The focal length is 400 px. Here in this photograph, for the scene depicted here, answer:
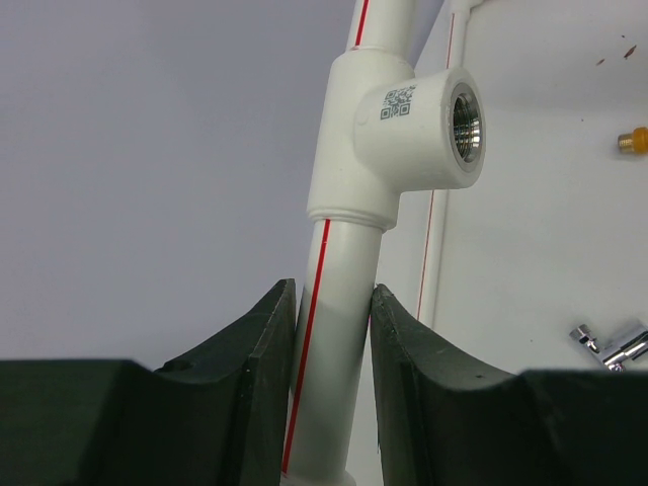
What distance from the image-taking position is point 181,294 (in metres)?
0.57

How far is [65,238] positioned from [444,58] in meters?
0.60

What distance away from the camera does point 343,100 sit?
0.14m

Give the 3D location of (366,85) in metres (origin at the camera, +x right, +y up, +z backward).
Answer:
(0.013, 0.055, -0.137)

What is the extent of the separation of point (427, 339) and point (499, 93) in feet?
1.80

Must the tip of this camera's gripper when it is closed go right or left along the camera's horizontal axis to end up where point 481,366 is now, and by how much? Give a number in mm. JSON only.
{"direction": "right", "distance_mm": 28}

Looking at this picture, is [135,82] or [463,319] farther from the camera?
[463,319]

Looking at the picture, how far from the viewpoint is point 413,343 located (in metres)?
0.09

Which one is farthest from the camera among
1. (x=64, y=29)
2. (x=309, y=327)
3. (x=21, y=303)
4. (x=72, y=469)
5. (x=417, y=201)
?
(x=417, y=201)

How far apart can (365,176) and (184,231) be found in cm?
46.0

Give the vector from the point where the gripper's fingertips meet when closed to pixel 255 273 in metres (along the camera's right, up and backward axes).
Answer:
(-0.119, -0.029, -0.488)

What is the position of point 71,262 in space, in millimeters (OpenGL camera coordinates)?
(-307, -23, -466)

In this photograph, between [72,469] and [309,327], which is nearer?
[72,469]

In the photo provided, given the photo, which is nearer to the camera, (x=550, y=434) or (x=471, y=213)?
(x=550, y=434)

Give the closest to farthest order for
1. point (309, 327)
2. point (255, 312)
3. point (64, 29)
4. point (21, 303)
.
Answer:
point (255, 312), point (309, 327), point (64, 29), point (21, 303)

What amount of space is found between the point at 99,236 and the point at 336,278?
44.4 centimetres

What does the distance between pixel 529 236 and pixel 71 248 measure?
542mm

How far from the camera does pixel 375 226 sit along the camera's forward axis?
0.449 feet

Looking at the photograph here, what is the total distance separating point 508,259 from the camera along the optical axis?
479mm

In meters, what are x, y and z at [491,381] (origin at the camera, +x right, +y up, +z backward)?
(0.027, -0.023, -0.064)

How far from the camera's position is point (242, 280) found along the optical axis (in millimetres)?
626

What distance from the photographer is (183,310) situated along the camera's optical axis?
57.9cm

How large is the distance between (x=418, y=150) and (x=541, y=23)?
54.9 centimetres

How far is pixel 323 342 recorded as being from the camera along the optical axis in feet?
0.43

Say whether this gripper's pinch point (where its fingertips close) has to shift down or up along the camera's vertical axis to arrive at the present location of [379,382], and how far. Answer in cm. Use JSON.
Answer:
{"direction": "down", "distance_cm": 2.3}

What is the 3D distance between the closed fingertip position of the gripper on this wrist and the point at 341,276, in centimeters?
1.8

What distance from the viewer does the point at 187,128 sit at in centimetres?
50.0
